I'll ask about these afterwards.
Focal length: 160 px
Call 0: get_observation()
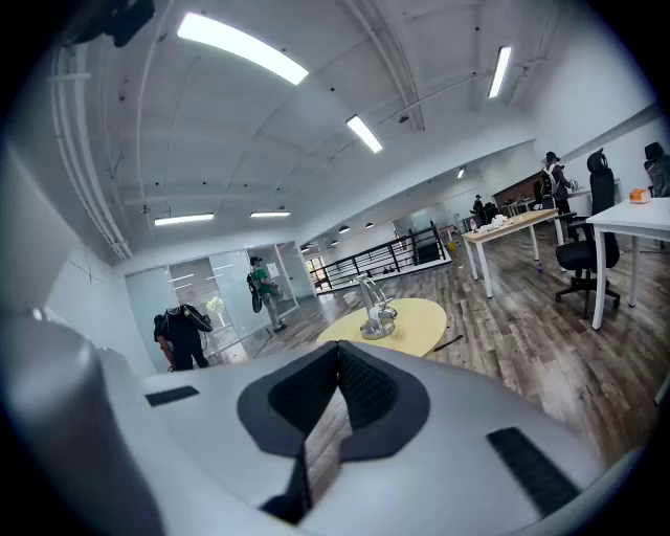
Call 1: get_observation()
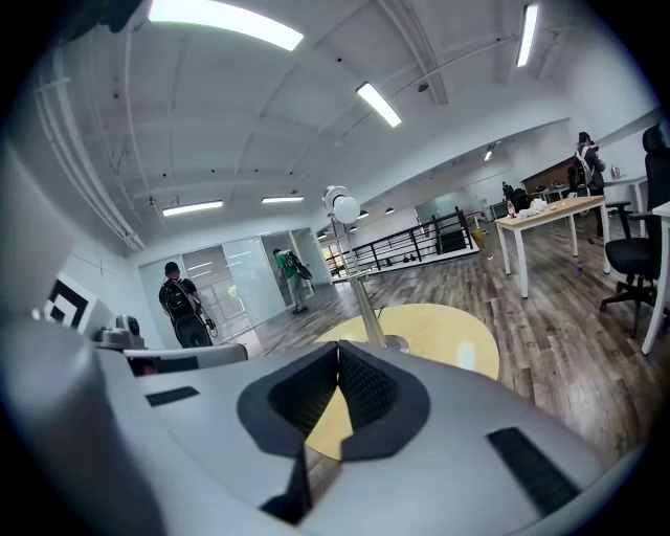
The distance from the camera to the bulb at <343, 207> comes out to 0.3 m.
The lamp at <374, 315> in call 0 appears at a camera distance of 0.6 m.
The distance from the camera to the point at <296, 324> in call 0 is 3.5 m.
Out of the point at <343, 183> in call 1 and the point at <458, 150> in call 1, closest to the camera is the point at <458, 150> in call 1.
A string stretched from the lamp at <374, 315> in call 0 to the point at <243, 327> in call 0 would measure 4.6 m.
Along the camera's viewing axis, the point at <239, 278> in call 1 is 4.0 m out.
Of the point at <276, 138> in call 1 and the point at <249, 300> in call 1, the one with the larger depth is the point at <249, 300> in call 1.
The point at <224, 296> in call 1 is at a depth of 3.7 m.
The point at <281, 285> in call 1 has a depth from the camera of 4.8 m.
